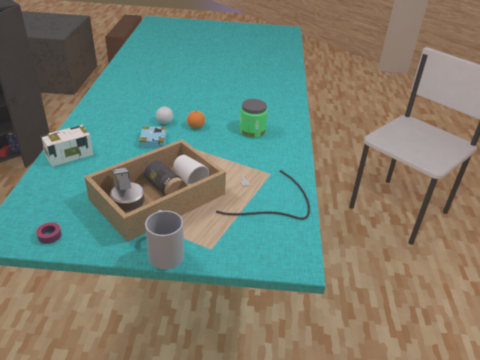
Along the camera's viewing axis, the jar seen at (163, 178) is 47 inches out.
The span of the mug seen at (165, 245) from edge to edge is 3 inches.
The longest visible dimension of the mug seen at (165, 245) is 5 inches.
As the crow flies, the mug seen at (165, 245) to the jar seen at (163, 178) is 10 inches.
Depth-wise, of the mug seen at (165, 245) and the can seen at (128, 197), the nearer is the mug.
